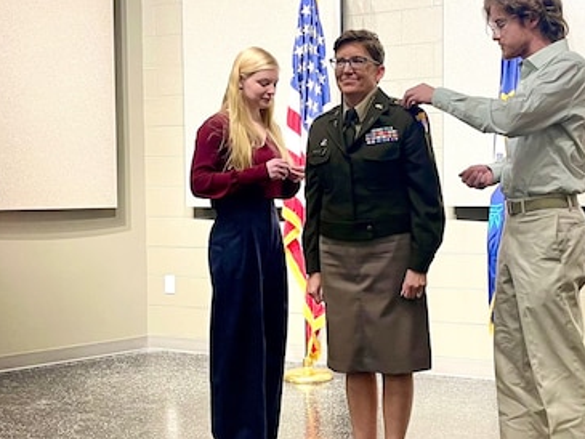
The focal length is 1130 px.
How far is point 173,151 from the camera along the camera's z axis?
7.22 metres

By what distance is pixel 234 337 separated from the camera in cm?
374

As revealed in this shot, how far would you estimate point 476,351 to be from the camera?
235 inches

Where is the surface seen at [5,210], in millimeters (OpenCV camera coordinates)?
(-1618, -50, 6446)

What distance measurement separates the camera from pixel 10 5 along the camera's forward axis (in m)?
6.42

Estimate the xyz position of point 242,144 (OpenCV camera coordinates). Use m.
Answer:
(-0.16, -0.24, 3.71)

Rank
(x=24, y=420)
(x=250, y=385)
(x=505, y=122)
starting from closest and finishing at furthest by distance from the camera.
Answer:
(x=505, y=122) → (x=250, y=385) → (x=24, y=420)

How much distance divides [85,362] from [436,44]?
2762 millimetres

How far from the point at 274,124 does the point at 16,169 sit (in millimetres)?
2944

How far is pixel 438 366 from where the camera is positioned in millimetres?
6092

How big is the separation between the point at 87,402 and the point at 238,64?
90.9 inches

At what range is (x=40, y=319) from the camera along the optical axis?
22.0 feet

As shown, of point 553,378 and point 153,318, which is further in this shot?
point 153,318

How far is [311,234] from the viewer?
3.51 metres

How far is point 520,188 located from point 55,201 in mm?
3981

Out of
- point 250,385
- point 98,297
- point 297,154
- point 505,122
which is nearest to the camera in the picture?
point 505,122

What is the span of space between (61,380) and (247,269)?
266 centimetres

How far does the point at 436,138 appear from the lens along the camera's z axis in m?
6.10

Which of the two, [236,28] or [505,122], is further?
[236,28]

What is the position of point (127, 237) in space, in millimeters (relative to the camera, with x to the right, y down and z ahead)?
(-1054, 118, 7272)

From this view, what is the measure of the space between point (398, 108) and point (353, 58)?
7.9 inches

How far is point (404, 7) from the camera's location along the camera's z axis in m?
6.19
